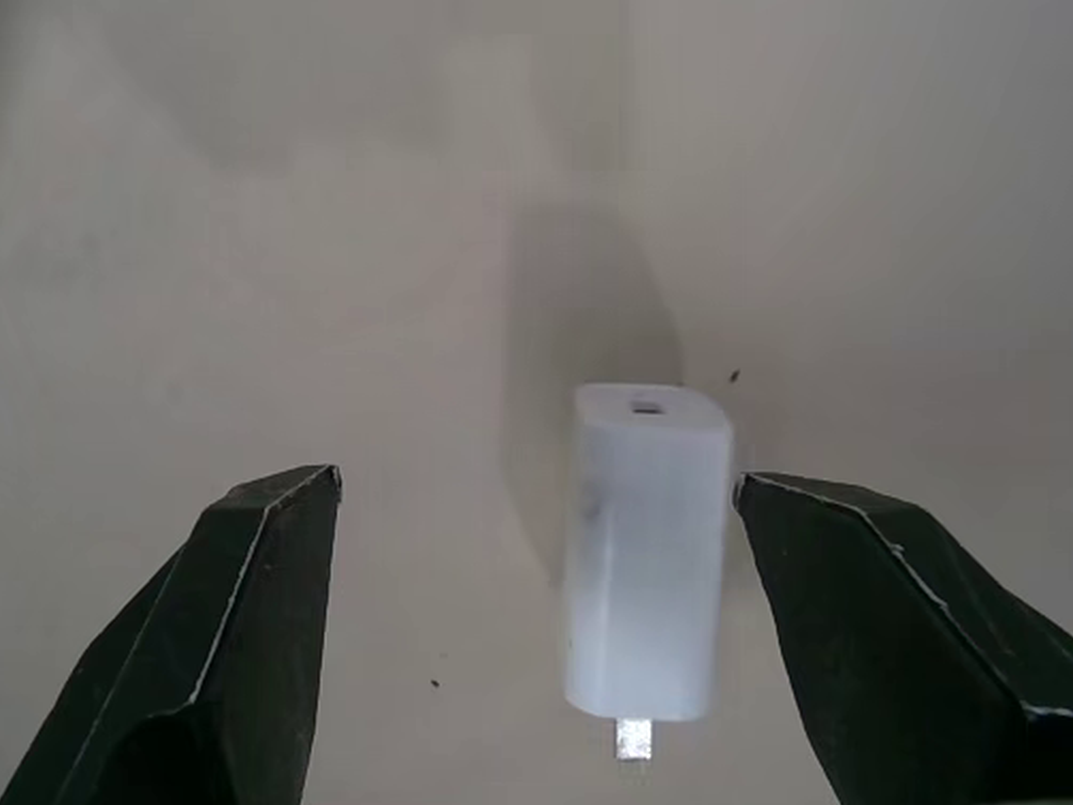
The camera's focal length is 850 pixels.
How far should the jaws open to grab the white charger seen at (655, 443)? 0.021 m
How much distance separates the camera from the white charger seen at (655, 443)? 0.113 m
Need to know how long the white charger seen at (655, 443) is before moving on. 0.061 m
